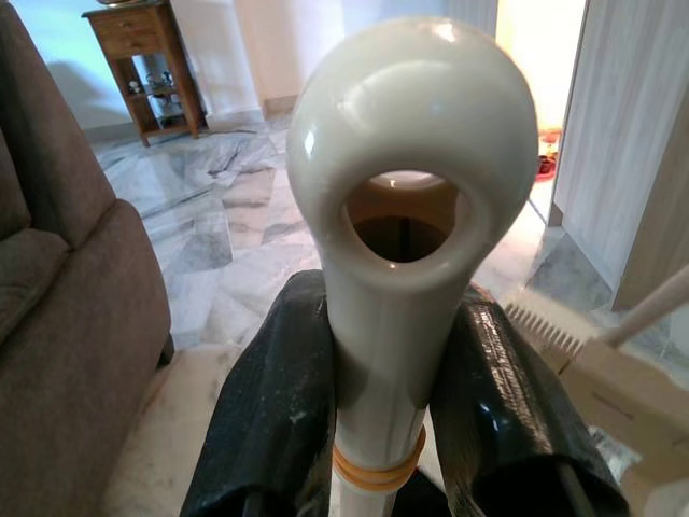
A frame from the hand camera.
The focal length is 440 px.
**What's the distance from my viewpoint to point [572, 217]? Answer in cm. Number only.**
116.3

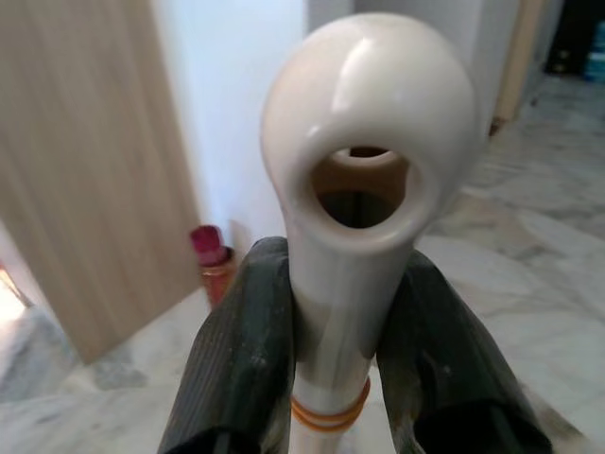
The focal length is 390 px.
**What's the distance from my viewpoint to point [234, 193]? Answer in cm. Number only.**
94.8

